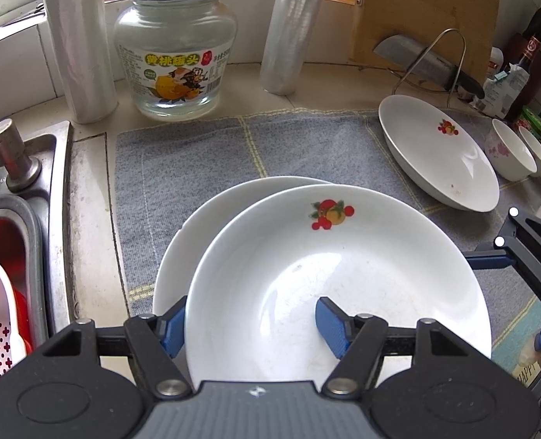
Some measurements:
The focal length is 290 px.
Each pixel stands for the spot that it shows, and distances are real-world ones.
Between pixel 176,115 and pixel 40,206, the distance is 0.155 m.
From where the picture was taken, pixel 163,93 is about 0.232 m away.
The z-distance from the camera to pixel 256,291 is 0.151 m.
